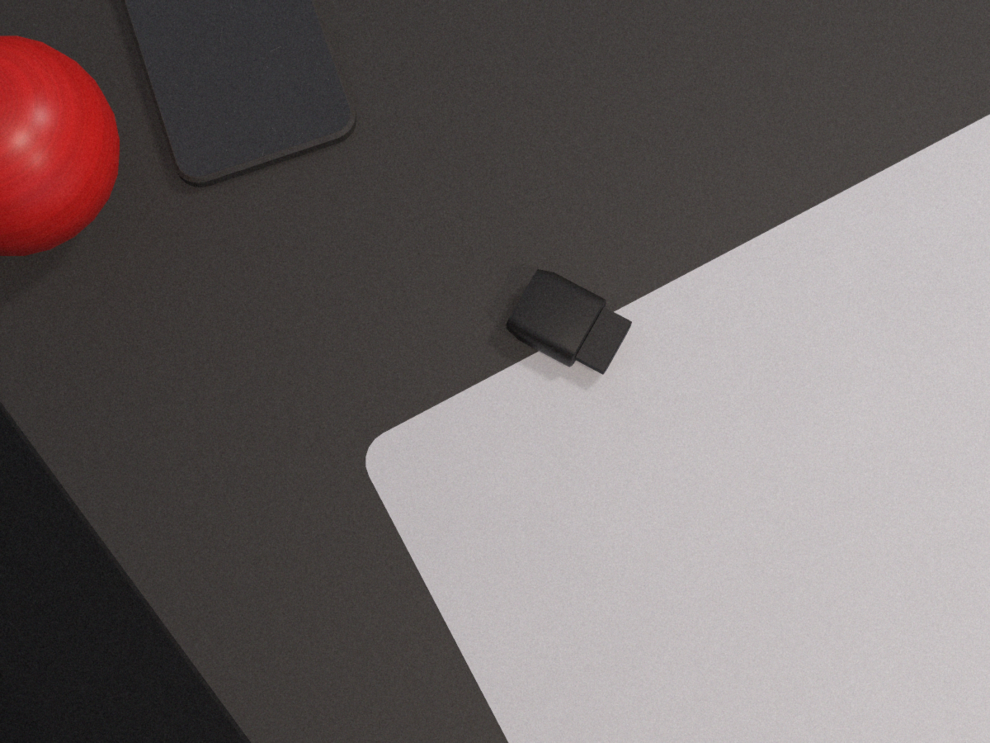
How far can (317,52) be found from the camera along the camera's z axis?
594mm

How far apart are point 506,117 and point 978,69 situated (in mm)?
198

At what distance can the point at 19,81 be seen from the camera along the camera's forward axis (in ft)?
1.707

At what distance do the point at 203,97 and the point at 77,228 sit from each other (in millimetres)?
81

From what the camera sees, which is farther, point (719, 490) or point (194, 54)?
point (194, 54)

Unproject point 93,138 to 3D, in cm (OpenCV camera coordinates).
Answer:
(-15.0, -8.7, 53.5)

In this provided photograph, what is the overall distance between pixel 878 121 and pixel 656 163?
0.307ft

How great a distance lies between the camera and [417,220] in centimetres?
58.3

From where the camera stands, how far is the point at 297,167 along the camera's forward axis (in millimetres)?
590

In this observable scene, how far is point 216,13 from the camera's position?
0.599 metres

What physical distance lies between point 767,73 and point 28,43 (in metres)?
0.294

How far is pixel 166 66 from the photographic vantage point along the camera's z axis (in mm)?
594

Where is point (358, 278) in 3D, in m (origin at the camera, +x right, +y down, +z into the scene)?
(-0.055, -0.037, 0.577)

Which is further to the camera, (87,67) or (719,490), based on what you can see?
(87,67)

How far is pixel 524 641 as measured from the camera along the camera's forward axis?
0.540 m

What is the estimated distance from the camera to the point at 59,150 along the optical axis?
523 mm
